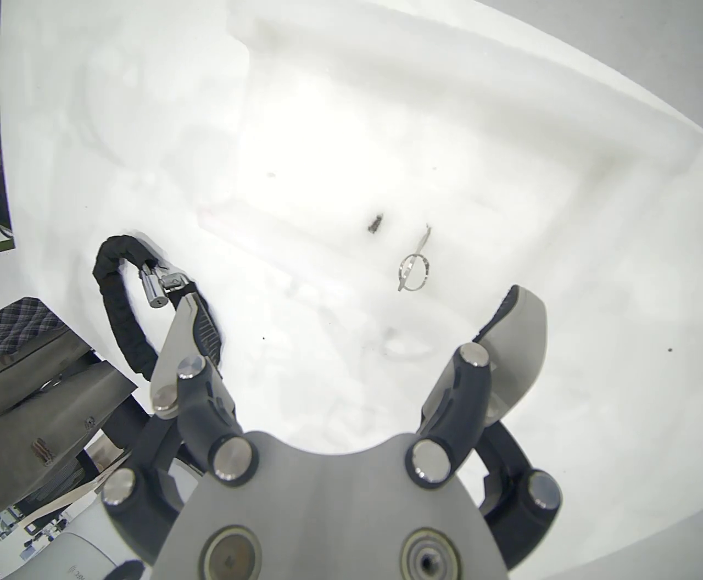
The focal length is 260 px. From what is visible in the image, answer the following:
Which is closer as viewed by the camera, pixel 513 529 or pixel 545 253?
pixel 513 529

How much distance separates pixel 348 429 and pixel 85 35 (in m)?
0.508

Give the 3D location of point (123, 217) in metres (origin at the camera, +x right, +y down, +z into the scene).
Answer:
(-0.263, -0.079, 0.306)

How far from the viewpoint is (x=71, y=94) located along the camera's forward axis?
0.268m

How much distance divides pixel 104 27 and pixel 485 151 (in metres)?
0.369

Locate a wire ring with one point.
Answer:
(414, 267)

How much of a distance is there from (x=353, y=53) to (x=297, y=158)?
0.268 feet

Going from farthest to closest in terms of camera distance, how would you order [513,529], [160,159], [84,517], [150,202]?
[84,517]
[150,202]
[160,159]
[513,529]

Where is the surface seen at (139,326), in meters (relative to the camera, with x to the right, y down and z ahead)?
(-0.295, 0.064, 0.373)

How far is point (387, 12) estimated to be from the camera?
0.155m

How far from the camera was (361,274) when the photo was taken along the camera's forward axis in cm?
22.8

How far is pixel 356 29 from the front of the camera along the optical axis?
164 mm

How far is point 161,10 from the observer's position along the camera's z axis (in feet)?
0.653

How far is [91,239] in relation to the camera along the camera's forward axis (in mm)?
345

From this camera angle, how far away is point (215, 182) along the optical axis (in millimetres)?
245

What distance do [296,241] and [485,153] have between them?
0.528 ft

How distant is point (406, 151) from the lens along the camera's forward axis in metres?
0.182
